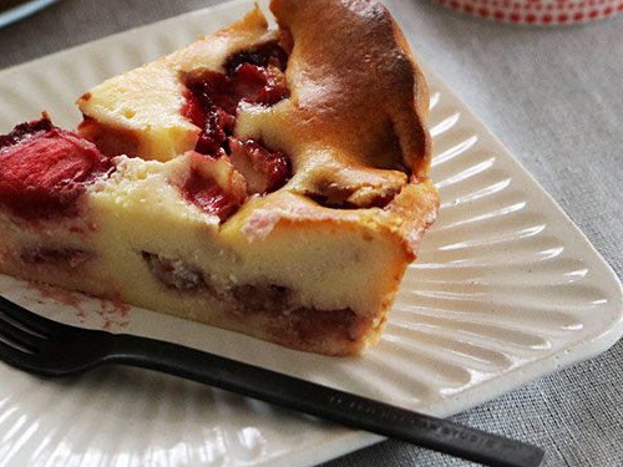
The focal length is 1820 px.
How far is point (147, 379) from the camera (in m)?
0.40
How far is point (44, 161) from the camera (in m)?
0.42
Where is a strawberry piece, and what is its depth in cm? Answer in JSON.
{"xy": [34, 169], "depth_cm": 42.2}
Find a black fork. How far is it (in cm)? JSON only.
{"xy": [203, 367], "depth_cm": 39.0}
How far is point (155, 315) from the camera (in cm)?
41.8
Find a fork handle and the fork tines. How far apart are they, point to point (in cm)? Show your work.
Fork handle: at (330, 404), depth: about 37.7 cm
Fork tines: at (5, 325), depth: about 40.7 cm
Difference across the image: about 7.0 cm
Depth difference = 40.7 - 37.7 = 3.0 cm
Distance = sqrt(difference across the image^2 + depth difference^2) = sqrt(7.0^2 + 3.0^2) = 7.6 cm
